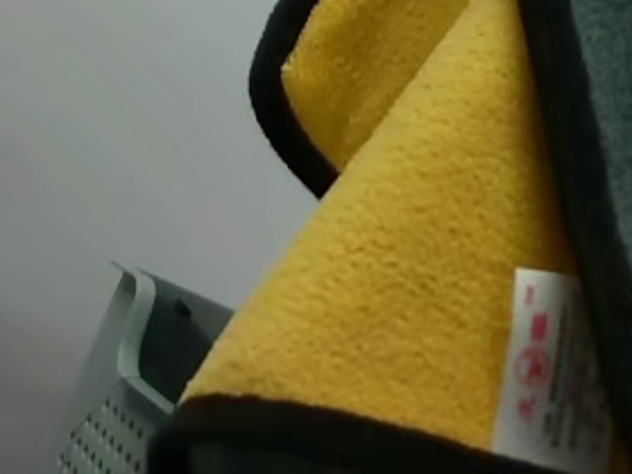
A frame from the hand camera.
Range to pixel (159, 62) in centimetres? 76.0cm
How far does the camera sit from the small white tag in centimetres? 19.9cm
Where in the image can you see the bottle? Not found
